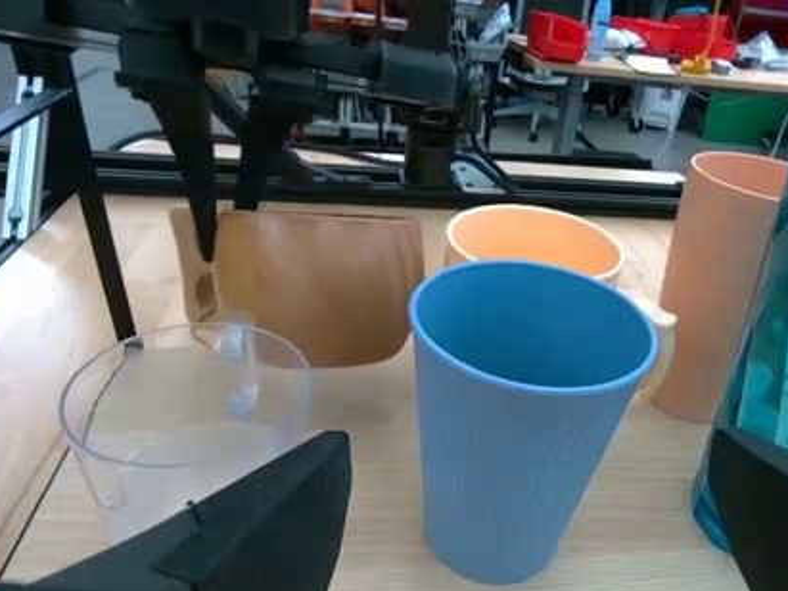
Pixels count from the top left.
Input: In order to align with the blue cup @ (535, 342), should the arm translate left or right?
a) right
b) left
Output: a
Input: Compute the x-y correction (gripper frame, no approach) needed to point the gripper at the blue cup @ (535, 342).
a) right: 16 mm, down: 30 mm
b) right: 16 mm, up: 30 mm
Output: a
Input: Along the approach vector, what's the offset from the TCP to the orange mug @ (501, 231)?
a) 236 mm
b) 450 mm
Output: a
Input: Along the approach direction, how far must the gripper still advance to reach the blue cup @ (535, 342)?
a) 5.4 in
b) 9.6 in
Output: a
